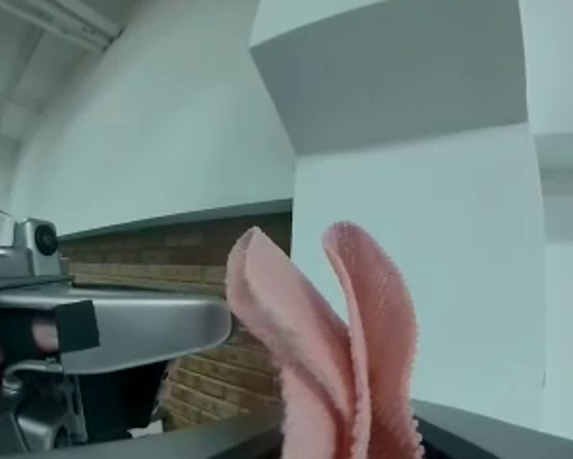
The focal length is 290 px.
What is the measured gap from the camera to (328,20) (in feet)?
1.259

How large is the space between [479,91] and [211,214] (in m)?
0.701

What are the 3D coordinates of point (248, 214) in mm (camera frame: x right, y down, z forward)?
(-100, -41, 795)

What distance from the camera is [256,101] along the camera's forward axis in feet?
2.447

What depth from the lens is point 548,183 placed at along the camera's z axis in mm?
427

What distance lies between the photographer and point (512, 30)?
0.266 metres

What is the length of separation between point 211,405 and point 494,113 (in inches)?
41.17

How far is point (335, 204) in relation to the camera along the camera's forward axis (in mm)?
492

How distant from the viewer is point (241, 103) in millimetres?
780

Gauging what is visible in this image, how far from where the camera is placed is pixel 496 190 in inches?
13.30

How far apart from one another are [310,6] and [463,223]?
1.351 ft

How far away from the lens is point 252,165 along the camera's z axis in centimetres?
70.5

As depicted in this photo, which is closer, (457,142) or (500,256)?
(500,256)

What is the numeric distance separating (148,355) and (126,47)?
195.9cm

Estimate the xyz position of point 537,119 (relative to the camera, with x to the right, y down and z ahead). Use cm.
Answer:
(37.9, -18.5, 33.5)

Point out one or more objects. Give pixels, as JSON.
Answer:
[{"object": "cloth", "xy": [341, 388]}]

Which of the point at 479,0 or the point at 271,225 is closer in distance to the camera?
the point at 479,0

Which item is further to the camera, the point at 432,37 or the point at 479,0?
the point at 432,37
